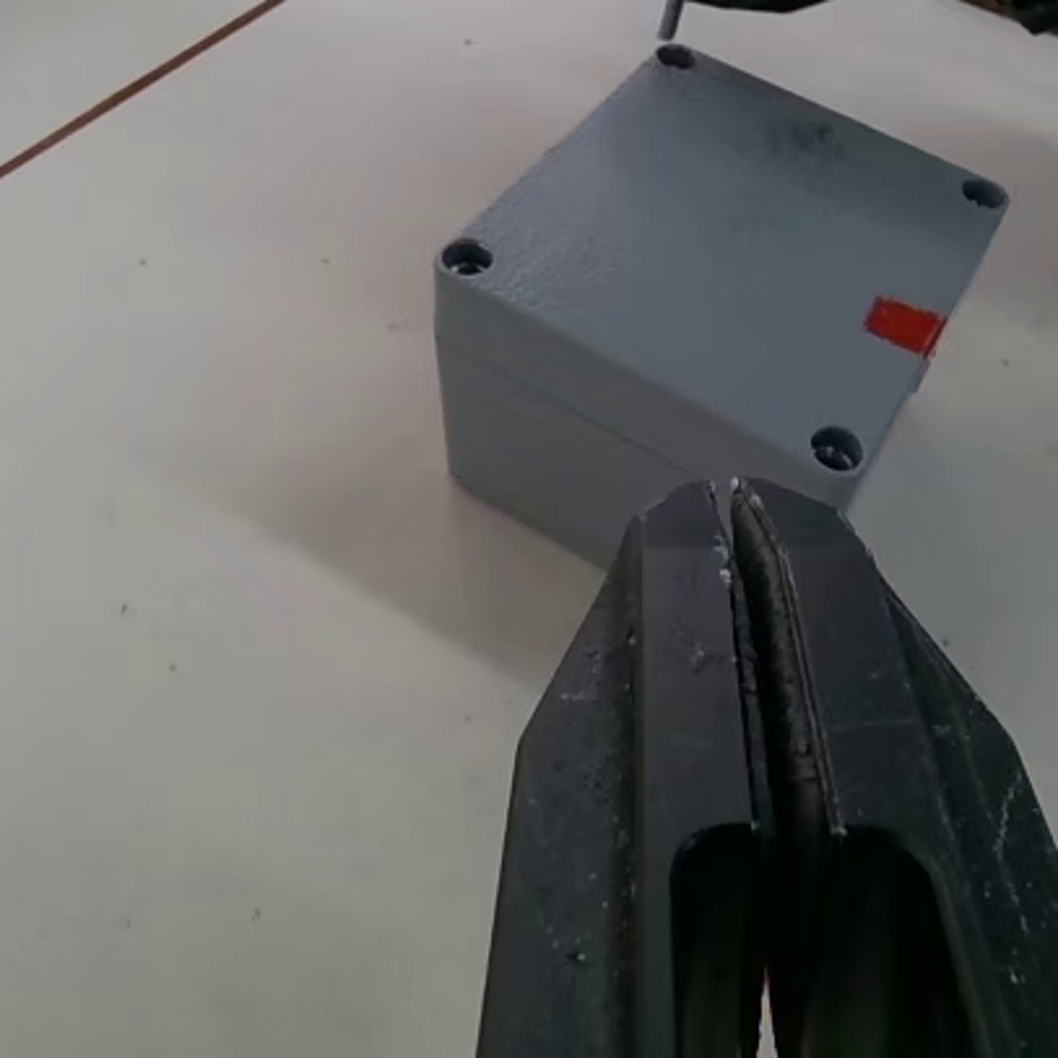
For a 3.1cm opening, is the grey box narrow enough?
a: No
b: Yes
a
distance from camera to the grey box?
a: 34.2cm
b: 15.7cm
b
